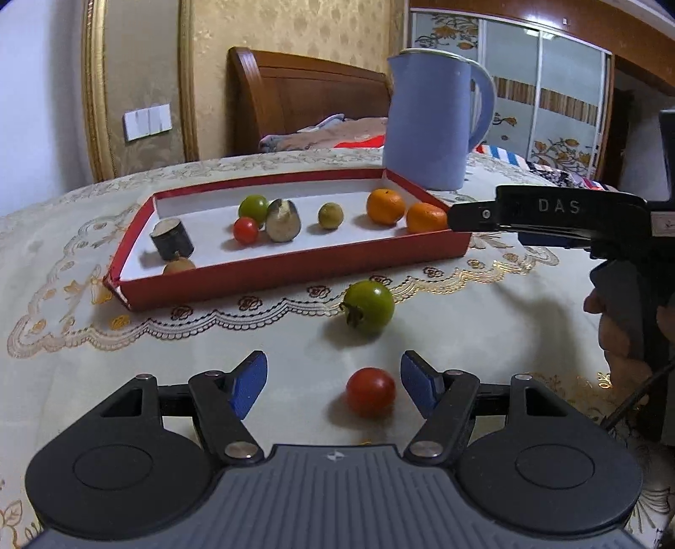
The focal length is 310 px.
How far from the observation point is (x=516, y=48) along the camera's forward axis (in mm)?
2267

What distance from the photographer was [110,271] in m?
0.200

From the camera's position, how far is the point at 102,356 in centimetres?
17.4

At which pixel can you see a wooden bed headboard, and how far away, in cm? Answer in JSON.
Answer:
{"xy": [303, 97], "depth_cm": 137.7}

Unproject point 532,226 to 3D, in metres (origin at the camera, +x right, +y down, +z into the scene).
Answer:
(0.103, -0.028, 0.140)

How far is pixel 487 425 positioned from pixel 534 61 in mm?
3783

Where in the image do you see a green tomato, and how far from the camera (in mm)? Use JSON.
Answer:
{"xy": [368, 307], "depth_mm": 197}

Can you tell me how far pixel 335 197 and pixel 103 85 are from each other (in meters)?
0.811

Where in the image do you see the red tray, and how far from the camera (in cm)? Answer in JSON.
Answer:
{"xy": [291, 264], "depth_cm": 23.3}

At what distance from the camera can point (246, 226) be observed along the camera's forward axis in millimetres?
292

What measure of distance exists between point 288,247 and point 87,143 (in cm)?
80.5

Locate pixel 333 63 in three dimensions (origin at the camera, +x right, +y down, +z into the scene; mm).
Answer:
(-3, -1306, 1586)

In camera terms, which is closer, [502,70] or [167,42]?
[167,42]

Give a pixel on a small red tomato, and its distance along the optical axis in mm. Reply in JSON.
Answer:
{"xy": [245, 230], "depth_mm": 291}

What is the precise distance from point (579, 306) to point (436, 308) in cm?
15.7

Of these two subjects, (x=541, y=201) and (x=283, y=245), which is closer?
(x=541, y=201)

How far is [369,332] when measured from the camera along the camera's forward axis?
210 mm

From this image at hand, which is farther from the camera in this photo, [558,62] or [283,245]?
[558,62]

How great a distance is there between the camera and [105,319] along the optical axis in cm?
20.3

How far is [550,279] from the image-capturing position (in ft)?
0.897

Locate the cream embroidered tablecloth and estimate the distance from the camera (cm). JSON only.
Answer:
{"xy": [463, 338], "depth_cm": 20.7}

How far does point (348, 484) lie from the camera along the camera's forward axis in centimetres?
5.1
